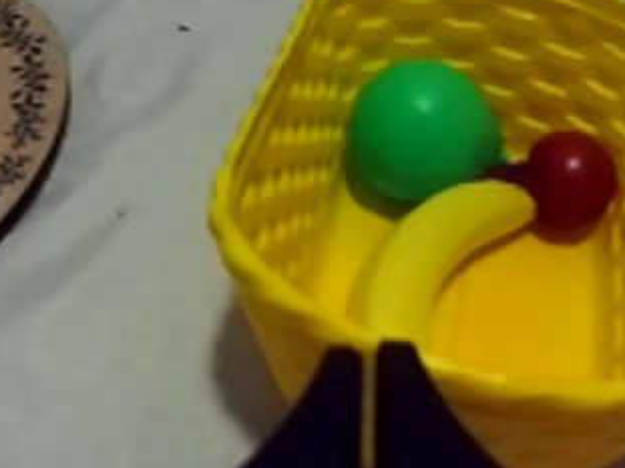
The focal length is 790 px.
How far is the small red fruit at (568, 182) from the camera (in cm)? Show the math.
Real size: about 4.6 cm
Edge pixels: (535, 144), (600, 218)
Apparent size = sqrt((600 - 535)^2 + (218 - 144)^2) = 98 px
Depth = focal length * real size / apparent size = 790 * 4.6 / 98 = 37.1 cm
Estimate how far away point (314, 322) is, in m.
0.189
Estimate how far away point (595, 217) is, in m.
0.357
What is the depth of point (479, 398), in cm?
19.0
